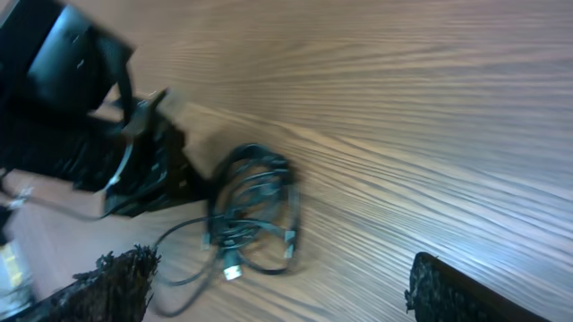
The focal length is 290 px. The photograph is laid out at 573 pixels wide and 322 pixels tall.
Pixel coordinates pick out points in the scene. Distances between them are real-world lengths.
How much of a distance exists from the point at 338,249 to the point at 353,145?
10.6 centimetres

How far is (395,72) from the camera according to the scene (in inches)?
12.12

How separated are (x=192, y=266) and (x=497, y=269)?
0.314 m

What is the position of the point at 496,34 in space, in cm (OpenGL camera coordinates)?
(19.8, 11.7, -26.8)

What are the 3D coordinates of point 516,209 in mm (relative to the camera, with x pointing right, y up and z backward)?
(175, -38, -216)

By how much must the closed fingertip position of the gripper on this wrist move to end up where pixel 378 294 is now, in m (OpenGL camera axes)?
(0.080, -0.080, -0.150)

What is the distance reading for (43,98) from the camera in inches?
7.34

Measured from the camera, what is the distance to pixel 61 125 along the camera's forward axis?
0.681 feet

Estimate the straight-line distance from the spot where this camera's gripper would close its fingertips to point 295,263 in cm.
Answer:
21.0

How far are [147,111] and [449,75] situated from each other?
28.9 centimetres

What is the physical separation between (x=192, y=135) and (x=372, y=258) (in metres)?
0.320

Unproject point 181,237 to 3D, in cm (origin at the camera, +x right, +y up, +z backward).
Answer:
(-13.8, -10.5, -38.9)

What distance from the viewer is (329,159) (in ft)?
1.025

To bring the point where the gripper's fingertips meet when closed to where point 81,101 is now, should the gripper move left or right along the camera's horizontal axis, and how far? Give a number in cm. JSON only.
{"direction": "left", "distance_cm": 13.9}

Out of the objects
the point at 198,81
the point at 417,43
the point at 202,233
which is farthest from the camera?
the point at 198,81

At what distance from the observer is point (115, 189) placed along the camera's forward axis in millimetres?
247

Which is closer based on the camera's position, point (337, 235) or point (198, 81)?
point (337, 235)

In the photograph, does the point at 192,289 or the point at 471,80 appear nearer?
the point at 471,80

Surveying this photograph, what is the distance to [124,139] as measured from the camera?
9.61 inches

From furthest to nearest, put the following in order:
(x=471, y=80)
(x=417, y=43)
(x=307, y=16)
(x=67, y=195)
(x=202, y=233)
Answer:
(x=67, y=195)
(x=307, y=16)
(x=202, y=233)
(x=417, y=43)
(x=471, y=80)

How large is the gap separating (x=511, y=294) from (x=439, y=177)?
97 mm

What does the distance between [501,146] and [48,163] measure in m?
0.347

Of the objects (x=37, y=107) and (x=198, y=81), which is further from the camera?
(x=198, y=81)

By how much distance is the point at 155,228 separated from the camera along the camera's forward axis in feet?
1.387

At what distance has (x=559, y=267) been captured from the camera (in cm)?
19.4

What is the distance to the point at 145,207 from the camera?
10.88 inches

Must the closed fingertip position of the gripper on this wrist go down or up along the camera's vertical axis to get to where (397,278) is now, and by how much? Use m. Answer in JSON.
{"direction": "down", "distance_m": 0.065}
